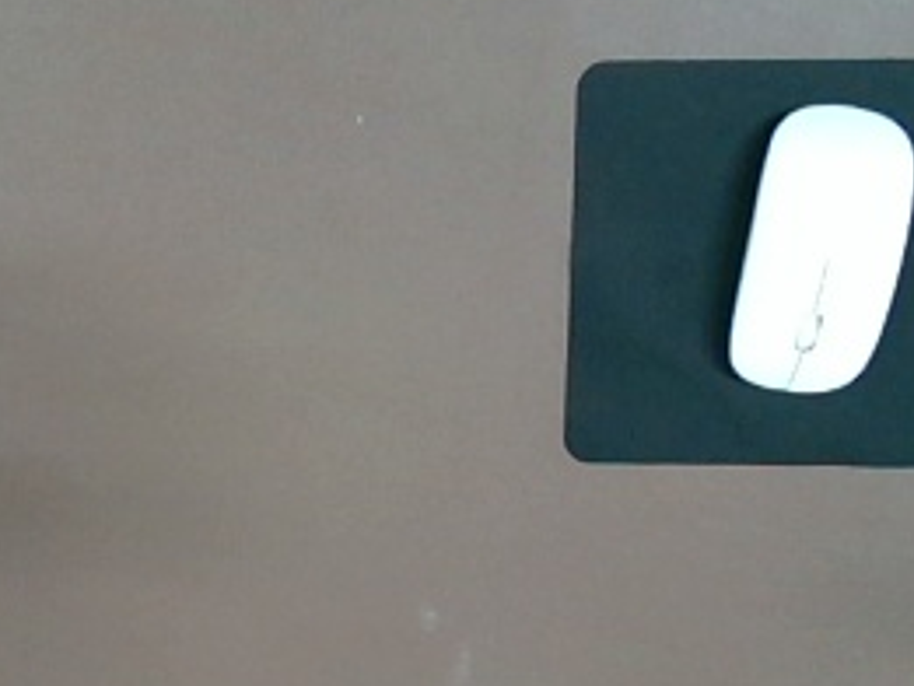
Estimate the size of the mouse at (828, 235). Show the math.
Actual span ~ 11.3 cm
Endpoints: (796, 395), (854, 106)
Apparent span = sqrt((854 - 796)**2 + (395 - 106)**2) = 295 px
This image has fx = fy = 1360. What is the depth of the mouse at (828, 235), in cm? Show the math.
Depth = focal length * actual span / apparent span = 1360 * 11.3 / 295 = 52.1 cm
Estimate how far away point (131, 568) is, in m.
0.595
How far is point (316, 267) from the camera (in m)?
0.556
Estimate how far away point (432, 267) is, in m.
0.552
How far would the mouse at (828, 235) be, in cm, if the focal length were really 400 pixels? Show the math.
Depth = focal length * actual span / apparent span = 400 * 11.3 / 295 = 15.3 cm
